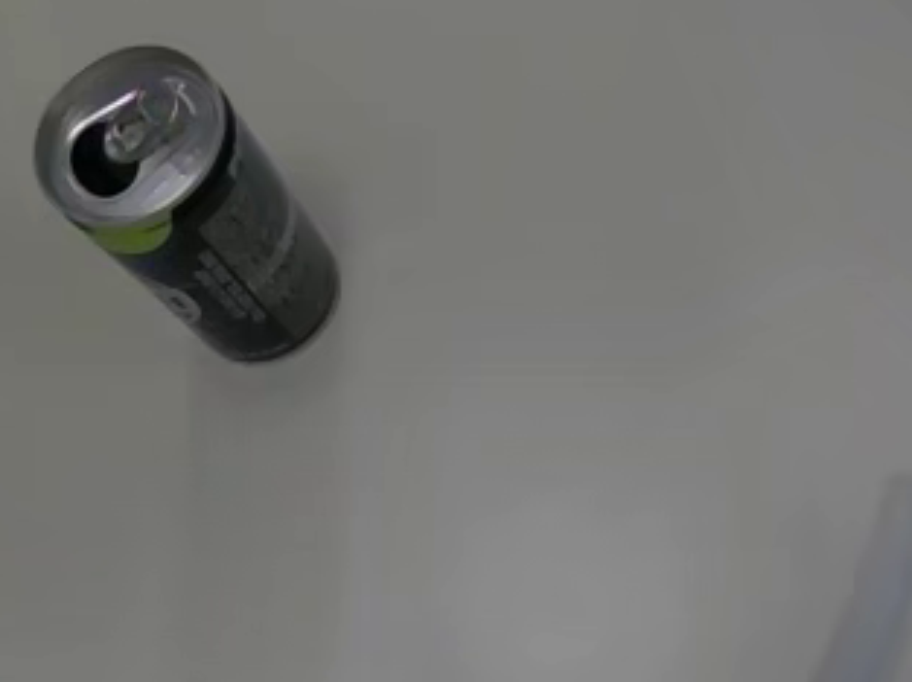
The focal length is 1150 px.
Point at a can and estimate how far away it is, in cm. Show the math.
Pixel: (158, 164)
Edge pixels: (129, 269), (255, 144)
Size in the image = sqrt((255 - 129)**2 + (269 - 144)**2) = 177 px
Actual size ~ 4.7 cm
Depth = focal length * actual size / size in the image = 1150 * 4.7 / 177 = 30.5 cm
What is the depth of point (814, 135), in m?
0.365
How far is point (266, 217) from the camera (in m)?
0.316
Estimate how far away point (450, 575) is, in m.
0.347
